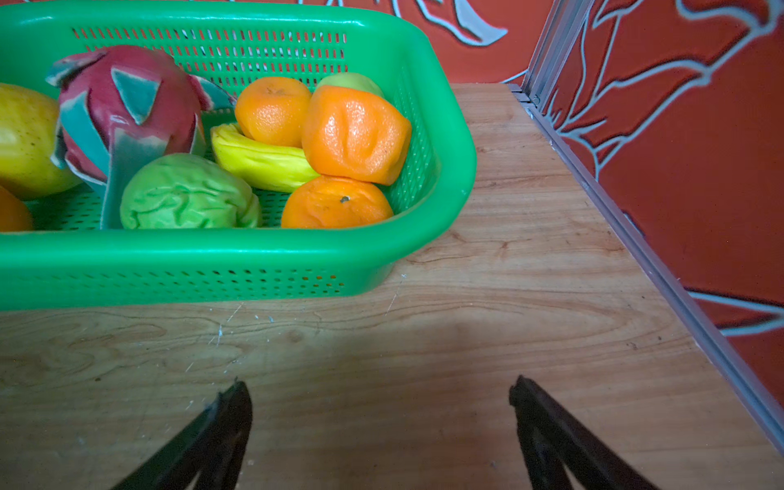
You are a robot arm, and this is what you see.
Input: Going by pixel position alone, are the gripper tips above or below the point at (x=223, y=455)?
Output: The gripper tips appear above the point at (x=223, y=455) in the photo.
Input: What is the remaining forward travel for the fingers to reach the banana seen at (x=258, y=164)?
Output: 160mm or so.
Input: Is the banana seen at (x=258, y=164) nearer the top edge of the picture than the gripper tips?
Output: Yes.
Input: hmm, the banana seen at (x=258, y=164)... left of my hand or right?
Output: Left, no doubt.
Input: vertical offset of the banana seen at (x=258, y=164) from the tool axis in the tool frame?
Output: Go 40mm up.
